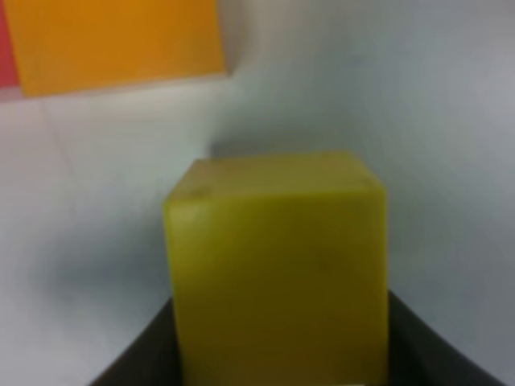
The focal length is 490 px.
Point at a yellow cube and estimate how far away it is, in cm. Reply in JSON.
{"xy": [278, 266], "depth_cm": 8.8}
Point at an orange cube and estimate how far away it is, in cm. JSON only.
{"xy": [121, 41], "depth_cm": 9.9}
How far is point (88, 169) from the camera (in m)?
0.143
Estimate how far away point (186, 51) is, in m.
0.099
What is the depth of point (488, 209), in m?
0.146
